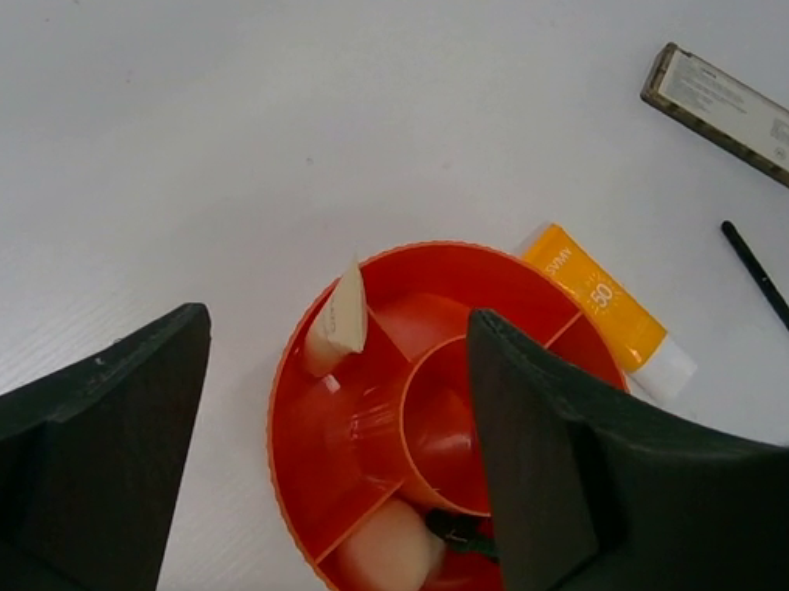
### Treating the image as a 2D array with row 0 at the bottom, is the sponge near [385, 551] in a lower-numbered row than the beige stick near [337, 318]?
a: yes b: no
a: yes

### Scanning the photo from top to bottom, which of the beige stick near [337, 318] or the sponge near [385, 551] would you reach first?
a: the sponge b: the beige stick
b: the beige stick

